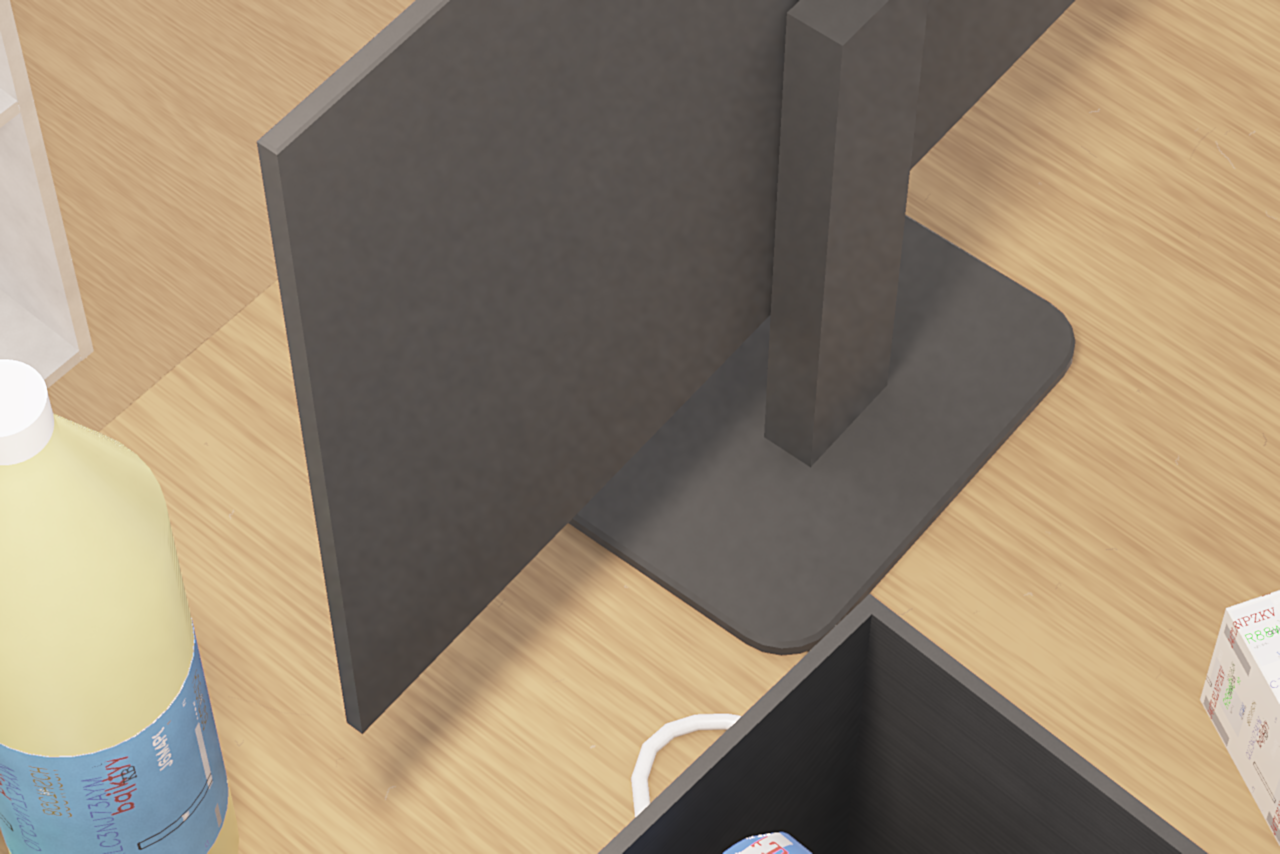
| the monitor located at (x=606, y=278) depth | 1.16 m |
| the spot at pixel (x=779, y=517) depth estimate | 1.36 m |
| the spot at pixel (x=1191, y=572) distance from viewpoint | 1.35 m |
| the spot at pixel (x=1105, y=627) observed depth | 1.34 m |
